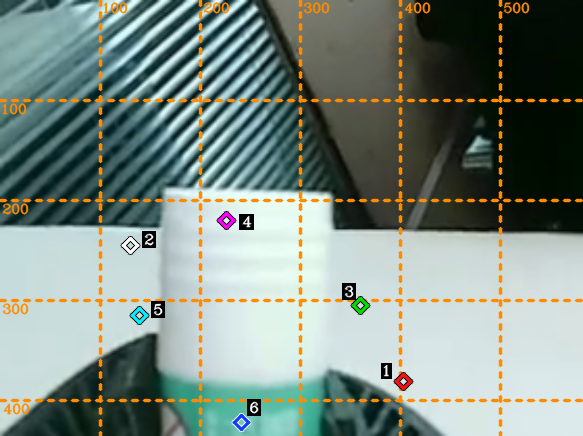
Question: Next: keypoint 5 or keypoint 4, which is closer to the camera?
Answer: It looks like keypoint 4 is nearer.

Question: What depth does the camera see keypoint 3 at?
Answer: Depth: 430 mm.

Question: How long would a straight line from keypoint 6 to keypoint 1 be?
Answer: Best guess: 277 mm.

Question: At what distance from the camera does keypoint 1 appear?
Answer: Maybe 391 mm.

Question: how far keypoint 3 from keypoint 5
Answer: approx 110 mm

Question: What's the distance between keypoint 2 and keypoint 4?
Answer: I get 391 mm.

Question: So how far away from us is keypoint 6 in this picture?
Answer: Around 122 mm.

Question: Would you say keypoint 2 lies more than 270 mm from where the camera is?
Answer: Yes

